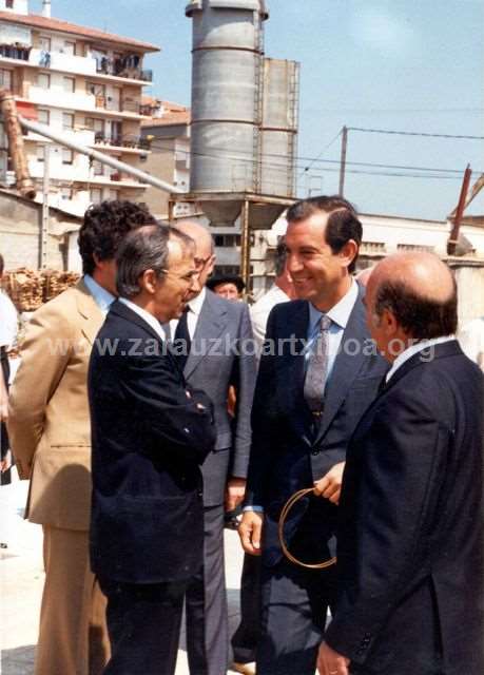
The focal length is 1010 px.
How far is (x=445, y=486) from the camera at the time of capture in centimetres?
252

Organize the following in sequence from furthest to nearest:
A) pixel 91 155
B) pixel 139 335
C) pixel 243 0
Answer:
pixel 91 155, pixel 243 0, pixel 139 335

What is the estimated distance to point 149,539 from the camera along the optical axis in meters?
3.23

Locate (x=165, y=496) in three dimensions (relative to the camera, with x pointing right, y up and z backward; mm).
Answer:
(-248, -510, -3244)

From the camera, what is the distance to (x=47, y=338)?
3865 mm

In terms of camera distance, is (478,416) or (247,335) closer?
(478,416)

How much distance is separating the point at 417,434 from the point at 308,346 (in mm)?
1217

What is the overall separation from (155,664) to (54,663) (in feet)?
2.74

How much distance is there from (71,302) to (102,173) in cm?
7664

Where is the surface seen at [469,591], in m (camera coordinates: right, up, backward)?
(0.58, -0.65, -2.58)

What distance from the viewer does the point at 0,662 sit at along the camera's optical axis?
15.6ft

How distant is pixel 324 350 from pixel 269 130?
3990 centimetres

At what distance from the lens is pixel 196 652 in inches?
173

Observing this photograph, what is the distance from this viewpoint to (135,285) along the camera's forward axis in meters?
3.36

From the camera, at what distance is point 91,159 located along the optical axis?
2147 inches

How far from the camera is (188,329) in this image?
4.48m

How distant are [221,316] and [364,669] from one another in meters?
2.16

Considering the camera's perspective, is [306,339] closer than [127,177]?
Yes

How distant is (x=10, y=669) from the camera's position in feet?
15.3

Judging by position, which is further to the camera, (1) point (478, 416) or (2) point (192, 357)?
(2) point (192, 357)

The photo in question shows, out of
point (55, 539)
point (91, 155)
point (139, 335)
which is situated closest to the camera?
point (139, 335)

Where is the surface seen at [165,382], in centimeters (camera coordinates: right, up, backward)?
(-24, -14, -320)

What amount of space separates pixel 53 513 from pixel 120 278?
1082 millimetres
